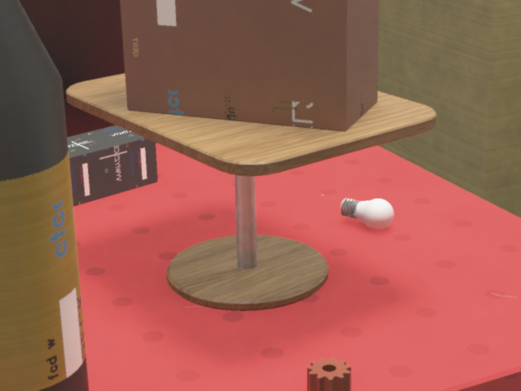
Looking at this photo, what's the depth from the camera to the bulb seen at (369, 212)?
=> Looks like 82.3 cm.
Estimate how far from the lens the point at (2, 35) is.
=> 50.1 cm or so.
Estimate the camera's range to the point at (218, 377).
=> Roughly 63.7 cm.
